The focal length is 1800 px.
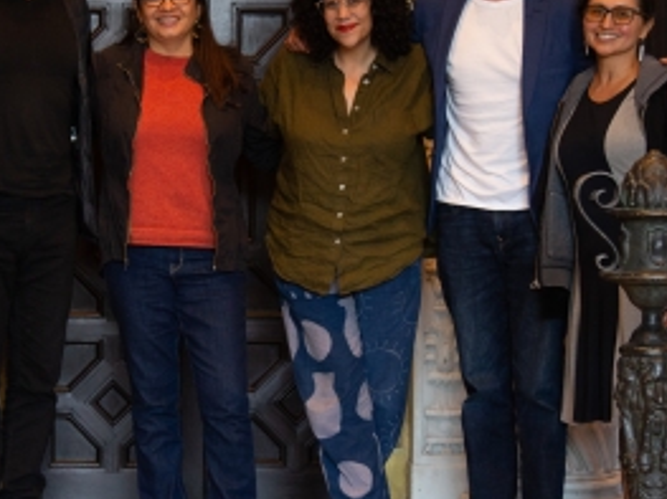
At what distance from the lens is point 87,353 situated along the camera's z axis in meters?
5.76

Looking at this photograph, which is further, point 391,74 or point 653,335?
point 391,74

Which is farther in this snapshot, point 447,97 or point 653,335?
point 447,97

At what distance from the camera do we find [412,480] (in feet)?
18.9

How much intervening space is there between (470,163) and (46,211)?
1.19m

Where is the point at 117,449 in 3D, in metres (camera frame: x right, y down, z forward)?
(-0.69, 0.64, 5.76)

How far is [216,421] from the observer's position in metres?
5.12

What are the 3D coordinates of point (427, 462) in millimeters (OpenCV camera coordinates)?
(295, 672, 5755)

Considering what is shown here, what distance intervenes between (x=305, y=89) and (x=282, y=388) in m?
1.16

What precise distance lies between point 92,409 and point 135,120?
1.16 m

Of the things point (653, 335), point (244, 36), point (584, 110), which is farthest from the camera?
point (244, 36)

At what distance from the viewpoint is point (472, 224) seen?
507 centimetres

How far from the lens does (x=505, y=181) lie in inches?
198

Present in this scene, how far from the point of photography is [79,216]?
5.18m

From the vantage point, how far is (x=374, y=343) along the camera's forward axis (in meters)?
5.12

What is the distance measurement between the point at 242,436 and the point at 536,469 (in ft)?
2.72

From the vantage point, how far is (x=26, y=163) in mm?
4910

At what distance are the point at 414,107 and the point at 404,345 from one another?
26.6 inches

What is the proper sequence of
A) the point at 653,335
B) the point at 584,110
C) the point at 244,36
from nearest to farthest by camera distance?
the point at 653,335
the point at 584,110
the point at 244,36

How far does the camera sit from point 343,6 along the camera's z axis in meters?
4.96

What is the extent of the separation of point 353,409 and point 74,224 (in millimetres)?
945

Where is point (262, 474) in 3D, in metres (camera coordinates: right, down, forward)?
(-0.23, 0.72, 5.83)
